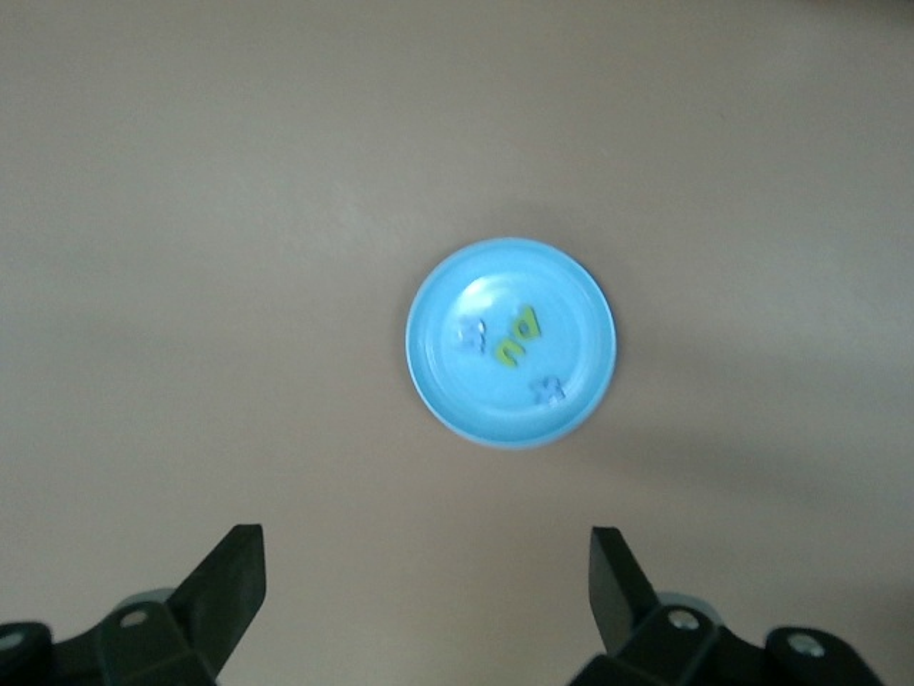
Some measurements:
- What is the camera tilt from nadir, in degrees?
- 9°
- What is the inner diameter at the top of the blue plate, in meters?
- 0.189 m
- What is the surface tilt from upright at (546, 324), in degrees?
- 89°
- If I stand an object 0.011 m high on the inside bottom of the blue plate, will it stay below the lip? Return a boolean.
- true
